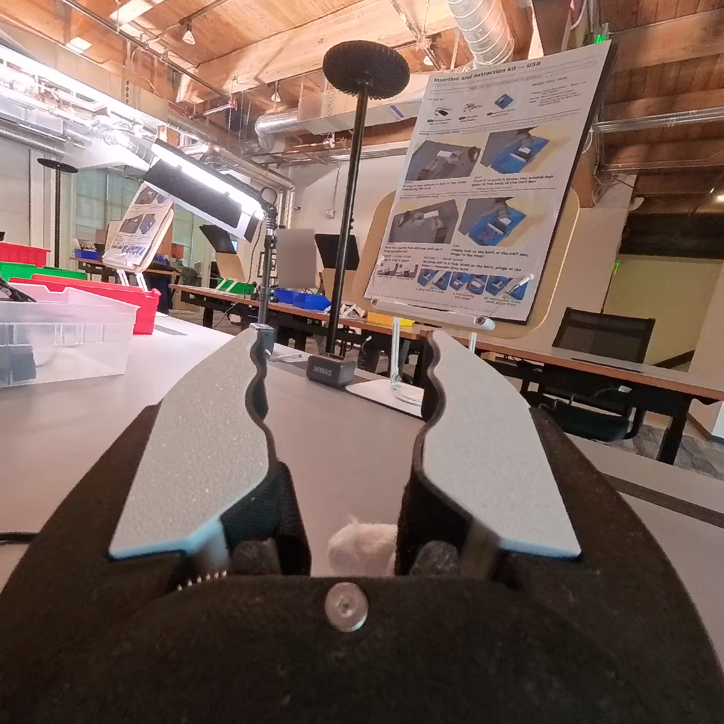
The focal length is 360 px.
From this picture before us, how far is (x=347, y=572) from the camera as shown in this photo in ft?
0.765

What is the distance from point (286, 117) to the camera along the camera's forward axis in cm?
408.9

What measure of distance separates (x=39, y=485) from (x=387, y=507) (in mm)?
265

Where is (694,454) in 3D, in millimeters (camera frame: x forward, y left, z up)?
(3212, -2758, -775)

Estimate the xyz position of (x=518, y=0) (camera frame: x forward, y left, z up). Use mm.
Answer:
(2580, -1077, 2542)

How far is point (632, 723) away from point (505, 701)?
0.014 meters

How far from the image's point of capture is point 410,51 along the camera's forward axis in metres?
3.648

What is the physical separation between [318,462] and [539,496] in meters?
0.318

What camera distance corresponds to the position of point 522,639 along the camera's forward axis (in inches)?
1.92

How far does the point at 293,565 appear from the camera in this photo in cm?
22.3

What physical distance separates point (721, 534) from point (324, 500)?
1.276ft

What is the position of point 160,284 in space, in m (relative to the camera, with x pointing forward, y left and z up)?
(4.167, 2.413, 0.918)

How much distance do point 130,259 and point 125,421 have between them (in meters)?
0.989

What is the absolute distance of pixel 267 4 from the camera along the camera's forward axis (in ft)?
11.035

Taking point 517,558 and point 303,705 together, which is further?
point 517,558

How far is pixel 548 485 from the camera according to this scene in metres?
0.074

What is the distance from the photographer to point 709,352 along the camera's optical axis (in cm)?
428.8

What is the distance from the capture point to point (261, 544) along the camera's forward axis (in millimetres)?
61
